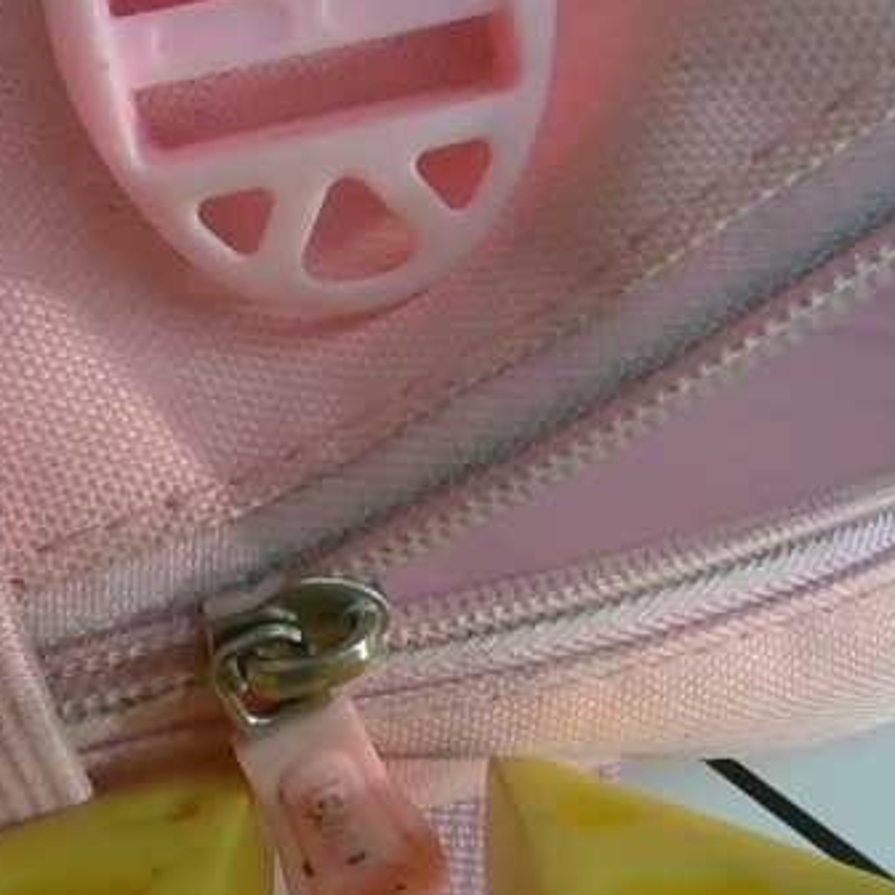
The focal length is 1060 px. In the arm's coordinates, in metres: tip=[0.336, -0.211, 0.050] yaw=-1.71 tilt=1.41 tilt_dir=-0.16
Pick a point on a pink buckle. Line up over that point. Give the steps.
Pink buckle: at (286, 35)
Where the gripper would land: (375, 810)
Error right in the picture ≈ -0.011 m
Error up in the picture ≈ 0.014 m
Picture right, in the arm's axes = (cos(yaw), sin(yaw)) = (cos(-1.71), sin(-1.71)) = (-0.139, -0.990)
Picture up, in the arm's axes = (-sin(yaw), cos(yaw)) = (0.990, -0.139)
Move = error right · picture right + error up · picture up = -0.011 · (-0.139, -0.990) + 0.014 · (0.990, -0.139) = (0.015, 0.009) m
Goal = tip + move = (0.336, -0.211) + (0.015, 0.009) = (0.351, -0.202) m
Distance to move = √(0.015² + 0.009²) = 0.017 m
Lined up before moving (within 0.02 m)? 0.017 < 0.02, so yes
